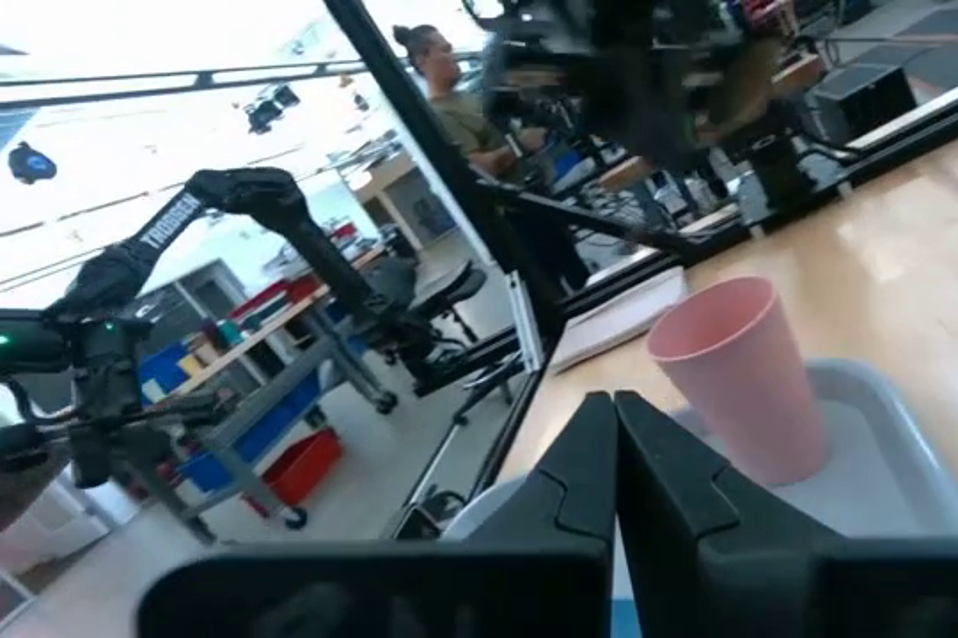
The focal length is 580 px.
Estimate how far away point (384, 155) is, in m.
5.330
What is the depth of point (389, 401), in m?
4.257
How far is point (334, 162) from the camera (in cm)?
524.6
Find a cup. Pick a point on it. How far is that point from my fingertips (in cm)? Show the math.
Where the fingertips would meet: at (621, 414), depth ≈ 10.9 cm
Cup: at (722, 348), depth ≈ 29.3 cm
Forward = object depth - fingertip depth = 29.3 - 10.9 = 18.4 cm
Right of the fingertips ≈ 7.0 cm
Down from the fingertips ≈ -0.2 cm
Distance = √(forward² + right² + down²) = √(18.4² + 7.0² + (-0.2)²) = 19.7 cm
